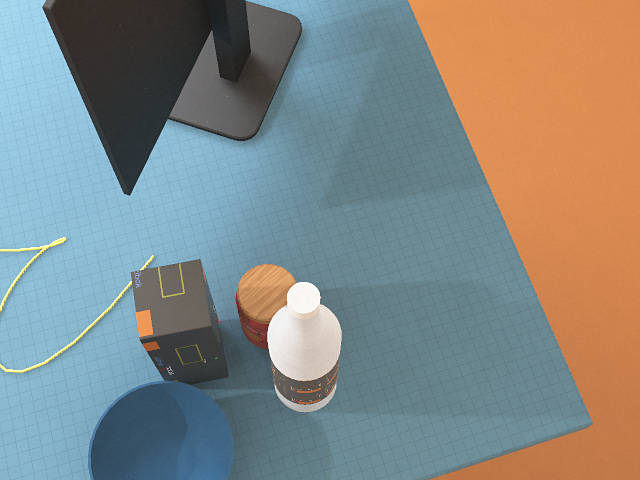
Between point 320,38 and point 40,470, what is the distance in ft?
2.270

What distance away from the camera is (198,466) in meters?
1.021

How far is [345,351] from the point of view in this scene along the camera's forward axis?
3.551 feet

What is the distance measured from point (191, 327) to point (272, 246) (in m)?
0.277

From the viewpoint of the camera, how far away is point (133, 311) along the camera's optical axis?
1.100 meters

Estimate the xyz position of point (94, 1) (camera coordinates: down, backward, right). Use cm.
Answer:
(-21.5, -79.1, -20.3)

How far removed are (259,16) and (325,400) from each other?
0.572 meters

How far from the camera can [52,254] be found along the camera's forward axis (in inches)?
44.49

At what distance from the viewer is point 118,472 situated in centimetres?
100.6

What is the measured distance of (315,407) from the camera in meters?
1.037

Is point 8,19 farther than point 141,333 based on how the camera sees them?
Yes

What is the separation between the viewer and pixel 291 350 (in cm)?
86.3

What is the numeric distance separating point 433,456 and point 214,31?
0.596 metres

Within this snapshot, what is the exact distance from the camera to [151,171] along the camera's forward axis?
1.179m

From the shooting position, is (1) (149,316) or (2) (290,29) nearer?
(1) (149,316)

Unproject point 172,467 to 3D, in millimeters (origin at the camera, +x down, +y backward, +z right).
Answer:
(264, -1021, -171)

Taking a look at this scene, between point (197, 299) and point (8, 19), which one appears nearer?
point (197, 299)
